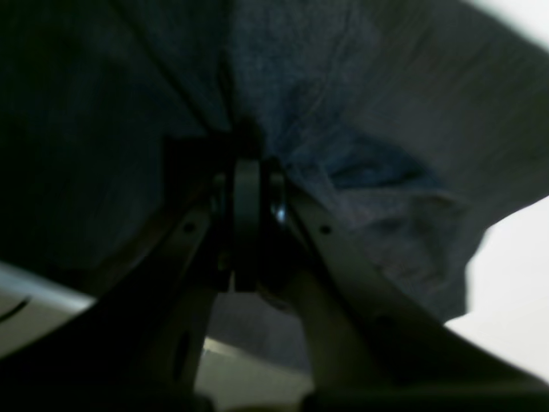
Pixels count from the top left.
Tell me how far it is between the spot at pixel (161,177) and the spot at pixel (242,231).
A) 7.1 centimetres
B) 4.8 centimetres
A
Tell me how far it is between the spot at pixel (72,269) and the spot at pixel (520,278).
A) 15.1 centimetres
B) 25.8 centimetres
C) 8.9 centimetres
B
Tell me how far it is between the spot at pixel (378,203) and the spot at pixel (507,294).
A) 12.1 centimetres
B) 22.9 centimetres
A
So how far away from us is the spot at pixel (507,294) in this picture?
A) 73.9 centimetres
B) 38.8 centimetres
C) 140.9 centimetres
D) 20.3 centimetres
D
